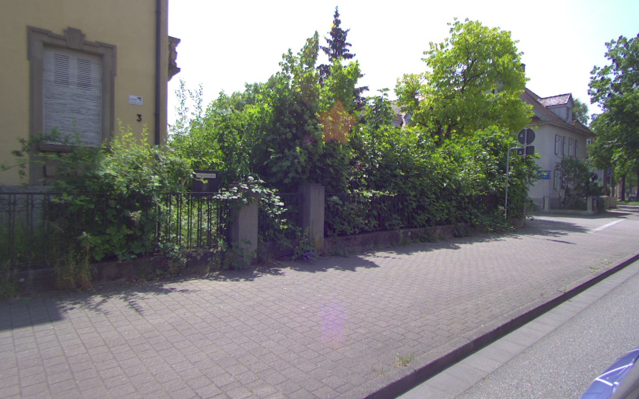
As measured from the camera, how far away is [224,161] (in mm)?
8455

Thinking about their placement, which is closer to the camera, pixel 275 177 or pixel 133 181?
pixel 133 181

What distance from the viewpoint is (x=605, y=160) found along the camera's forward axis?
4006 centimetres

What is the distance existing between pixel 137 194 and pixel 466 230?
10.0 metres

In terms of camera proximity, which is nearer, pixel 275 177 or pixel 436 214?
pixel 275 177

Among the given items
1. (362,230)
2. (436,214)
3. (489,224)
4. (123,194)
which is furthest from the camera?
(489,224)

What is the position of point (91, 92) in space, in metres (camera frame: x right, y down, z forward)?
(-5.14, -2.32, 8.22)

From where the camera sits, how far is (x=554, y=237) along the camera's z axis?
40.8 feet

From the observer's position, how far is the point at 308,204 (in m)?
7.85

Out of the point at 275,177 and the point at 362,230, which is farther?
the point at 362,230

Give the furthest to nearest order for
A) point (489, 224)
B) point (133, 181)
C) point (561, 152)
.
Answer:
point (561, 152) > point (489, 224) > point (133, 181)

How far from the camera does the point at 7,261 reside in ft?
14.9

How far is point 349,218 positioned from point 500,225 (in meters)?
7.42

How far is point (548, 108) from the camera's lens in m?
30.9

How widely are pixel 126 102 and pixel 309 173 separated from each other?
4571 mm

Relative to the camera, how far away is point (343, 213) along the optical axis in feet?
28.2

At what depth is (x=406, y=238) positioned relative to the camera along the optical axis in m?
10.1

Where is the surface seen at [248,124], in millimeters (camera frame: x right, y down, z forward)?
(-1633, -1660, 8499)

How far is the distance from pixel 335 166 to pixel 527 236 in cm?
683

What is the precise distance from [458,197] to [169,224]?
939 centimetres

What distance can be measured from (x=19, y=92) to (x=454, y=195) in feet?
37.5

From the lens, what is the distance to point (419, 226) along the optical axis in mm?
10570

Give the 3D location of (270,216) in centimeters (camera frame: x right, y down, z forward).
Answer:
(-97, 32, 732)
